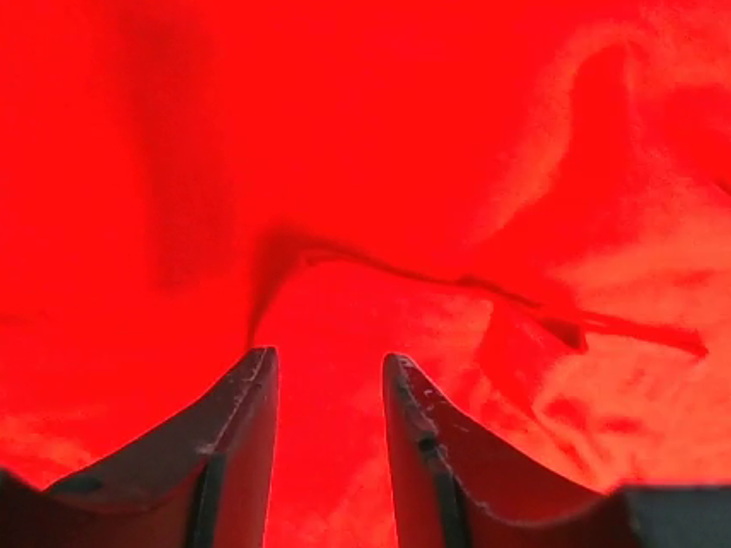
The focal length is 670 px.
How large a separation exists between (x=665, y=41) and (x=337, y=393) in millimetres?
129

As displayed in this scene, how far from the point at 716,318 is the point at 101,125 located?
0.199 metres

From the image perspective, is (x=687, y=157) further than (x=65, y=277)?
Yes

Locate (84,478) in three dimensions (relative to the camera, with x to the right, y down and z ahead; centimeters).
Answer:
(-3.4, 2.5, 7.8)

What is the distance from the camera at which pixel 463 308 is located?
0.611 feet

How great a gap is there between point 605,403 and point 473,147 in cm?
10.2

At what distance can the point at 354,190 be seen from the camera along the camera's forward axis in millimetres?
172

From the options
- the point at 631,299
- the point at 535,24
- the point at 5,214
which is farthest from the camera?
the point at 631,299

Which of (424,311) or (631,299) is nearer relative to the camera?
(424,311)

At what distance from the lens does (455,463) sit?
88 mm

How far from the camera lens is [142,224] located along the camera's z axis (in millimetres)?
159

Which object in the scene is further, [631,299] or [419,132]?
[631,299]

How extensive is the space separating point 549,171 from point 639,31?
4.1 cm

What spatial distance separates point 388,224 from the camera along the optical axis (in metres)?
0.176

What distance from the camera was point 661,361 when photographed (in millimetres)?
221

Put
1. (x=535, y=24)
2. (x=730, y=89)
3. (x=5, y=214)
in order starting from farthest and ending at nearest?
(x=730, y=89)
(x=535, y=24)
(x=5, y=214)

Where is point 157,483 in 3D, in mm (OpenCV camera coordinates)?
(-24, 24, 76)

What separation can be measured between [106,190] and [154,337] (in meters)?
0.040

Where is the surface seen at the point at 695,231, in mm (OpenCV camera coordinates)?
(96, -12, 196)

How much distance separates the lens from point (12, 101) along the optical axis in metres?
0.138

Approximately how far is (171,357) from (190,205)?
0.041 m

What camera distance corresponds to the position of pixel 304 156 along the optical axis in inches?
6.50

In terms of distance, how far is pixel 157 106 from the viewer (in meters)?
0.150
